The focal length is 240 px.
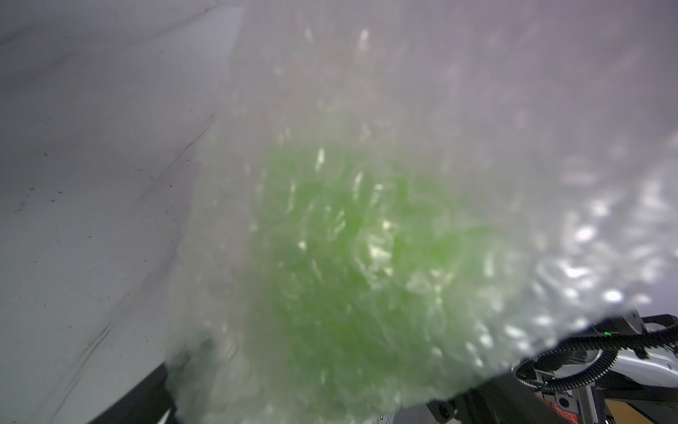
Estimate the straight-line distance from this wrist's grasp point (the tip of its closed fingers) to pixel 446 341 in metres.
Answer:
0.047

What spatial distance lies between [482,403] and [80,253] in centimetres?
26.1

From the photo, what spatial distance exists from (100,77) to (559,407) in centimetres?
52.8

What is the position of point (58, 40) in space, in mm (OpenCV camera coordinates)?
(-226, -129, 194)

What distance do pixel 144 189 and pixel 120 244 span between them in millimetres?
50

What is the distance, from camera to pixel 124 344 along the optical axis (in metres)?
0.188

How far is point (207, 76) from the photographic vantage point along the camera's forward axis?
1.006 feet

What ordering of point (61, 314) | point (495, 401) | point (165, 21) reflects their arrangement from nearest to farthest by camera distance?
point (495, 401) < point (61, 314) < point (165, 21)

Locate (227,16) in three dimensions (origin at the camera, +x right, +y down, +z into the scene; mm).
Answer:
(-163, -273, 360)

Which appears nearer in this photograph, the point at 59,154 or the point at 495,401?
the point at 495,401

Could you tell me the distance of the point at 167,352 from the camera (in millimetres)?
209

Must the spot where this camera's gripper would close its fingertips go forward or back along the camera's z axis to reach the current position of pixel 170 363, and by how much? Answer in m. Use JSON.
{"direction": "back", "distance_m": 0.021}

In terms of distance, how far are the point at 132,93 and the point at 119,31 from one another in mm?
61

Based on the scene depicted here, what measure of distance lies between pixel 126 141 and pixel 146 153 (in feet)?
0.054

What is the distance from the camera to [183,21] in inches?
11.60

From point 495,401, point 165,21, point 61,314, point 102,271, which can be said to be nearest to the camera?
point 495,401

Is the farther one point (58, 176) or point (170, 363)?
point (58, 176)

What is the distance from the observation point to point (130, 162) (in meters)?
0.217

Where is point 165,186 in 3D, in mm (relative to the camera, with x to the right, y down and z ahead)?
(-169, -21, 238)

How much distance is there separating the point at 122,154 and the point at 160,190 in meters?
0.041

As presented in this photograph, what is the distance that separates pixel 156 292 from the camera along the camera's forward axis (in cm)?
21.3

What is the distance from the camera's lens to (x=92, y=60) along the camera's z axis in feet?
0.690

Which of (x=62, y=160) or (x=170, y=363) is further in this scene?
(x=62, y=160)

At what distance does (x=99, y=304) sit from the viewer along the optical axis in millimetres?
181

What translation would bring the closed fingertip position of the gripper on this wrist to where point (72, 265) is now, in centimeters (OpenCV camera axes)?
(-19.2, -1.1, 7.9)

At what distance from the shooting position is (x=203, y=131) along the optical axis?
0.285 m

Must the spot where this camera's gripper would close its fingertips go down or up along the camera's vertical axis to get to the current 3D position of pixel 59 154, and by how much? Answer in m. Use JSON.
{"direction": "up", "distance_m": 0.089}
